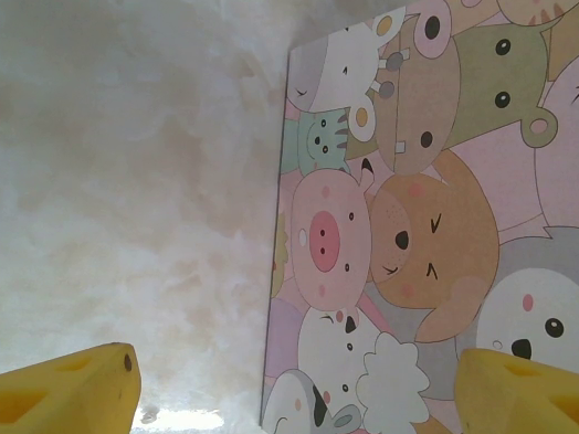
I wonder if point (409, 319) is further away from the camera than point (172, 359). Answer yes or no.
No.

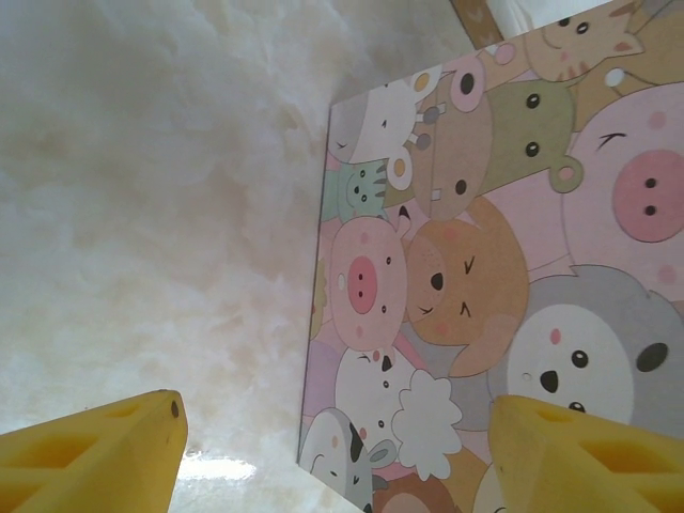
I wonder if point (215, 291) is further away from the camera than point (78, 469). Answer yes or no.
Yes.

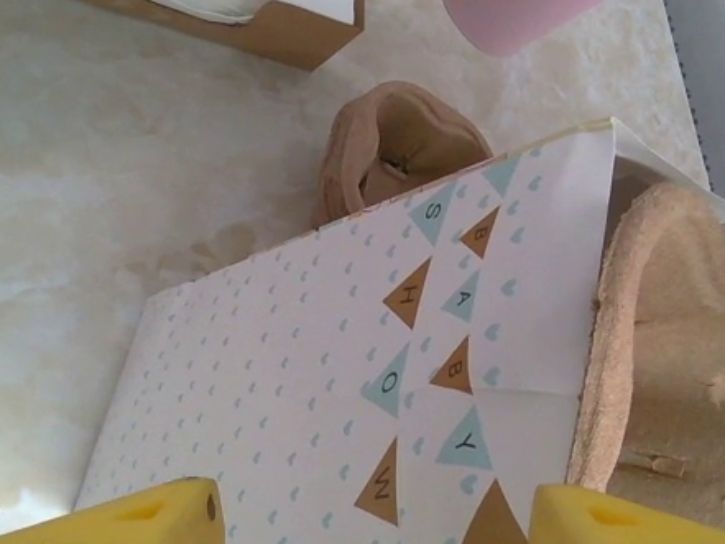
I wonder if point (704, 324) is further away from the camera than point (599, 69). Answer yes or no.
No.

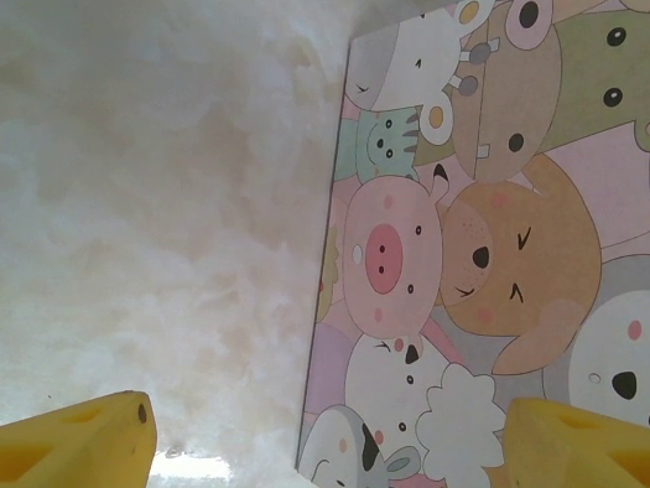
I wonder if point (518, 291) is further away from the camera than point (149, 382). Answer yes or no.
No.

